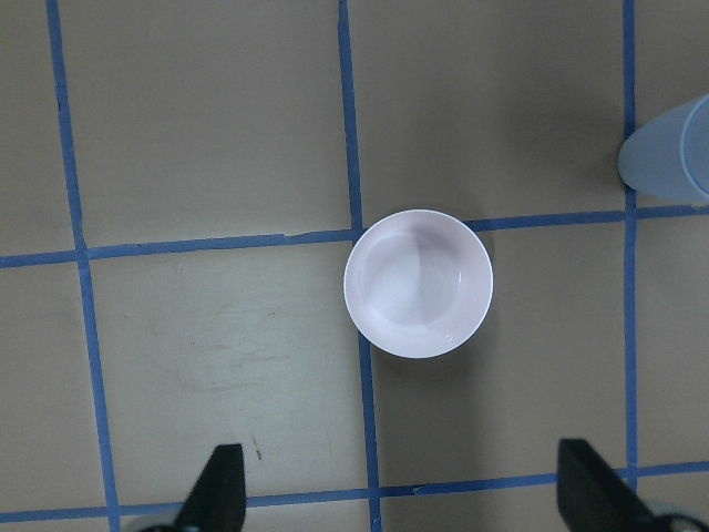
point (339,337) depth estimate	459 mm
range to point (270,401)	468 mm
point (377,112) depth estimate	427 mm
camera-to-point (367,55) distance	419 mm
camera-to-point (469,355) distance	465 mm
